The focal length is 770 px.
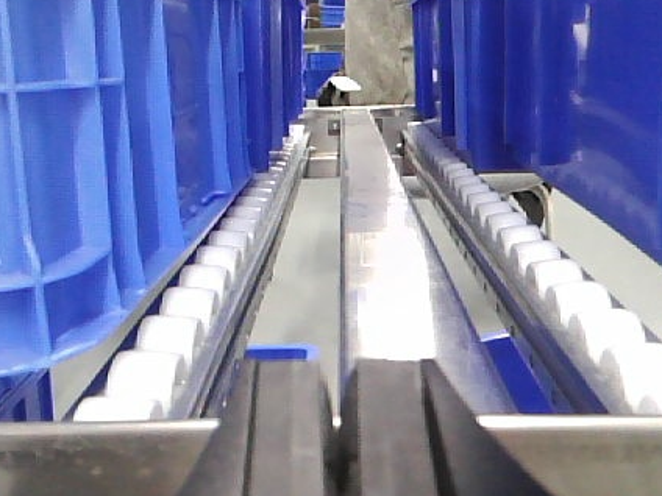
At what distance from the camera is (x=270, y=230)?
51.9 centimetres

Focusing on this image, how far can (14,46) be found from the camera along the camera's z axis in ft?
0.719

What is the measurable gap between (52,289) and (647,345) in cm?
20.9

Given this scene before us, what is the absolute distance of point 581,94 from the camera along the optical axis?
1.419 ft

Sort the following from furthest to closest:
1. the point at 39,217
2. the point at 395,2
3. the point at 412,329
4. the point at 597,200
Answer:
the point at 395,2 → the point at 597,200 → the point at 412,329 → the point at 39,217

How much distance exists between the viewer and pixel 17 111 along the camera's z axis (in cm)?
22.1

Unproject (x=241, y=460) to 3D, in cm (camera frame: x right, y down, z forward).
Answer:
(-1.0, 2.3, 8.5)

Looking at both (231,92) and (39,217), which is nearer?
(39,217)

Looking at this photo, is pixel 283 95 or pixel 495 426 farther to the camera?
pixel 283 95

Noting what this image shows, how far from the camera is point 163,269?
33.2cm

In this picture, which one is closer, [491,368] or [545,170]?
[491,368]

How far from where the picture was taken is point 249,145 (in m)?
0.626

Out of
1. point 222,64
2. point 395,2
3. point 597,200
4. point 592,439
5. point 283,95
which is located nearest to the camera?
point 592,439

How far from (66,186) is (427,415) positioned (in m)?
0.189

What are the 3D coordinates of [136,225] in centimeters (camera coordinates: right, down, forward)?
(-7.8, -0.9, 31.2)

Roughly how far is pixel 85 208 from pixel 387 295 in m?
0.120

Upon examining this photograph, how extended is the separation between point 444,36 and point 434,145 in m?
0.115

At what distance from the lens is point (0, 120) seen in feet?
0.727

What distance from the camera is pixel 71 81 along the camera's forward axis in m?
0.242

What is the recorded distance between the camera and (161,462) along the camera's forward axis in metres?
0.180

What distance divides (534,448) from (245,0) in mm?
476

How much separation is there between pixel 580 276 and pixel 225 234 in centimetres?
19.6

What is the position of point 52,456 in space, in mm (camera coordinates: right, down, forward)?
(-64, 48, 181)
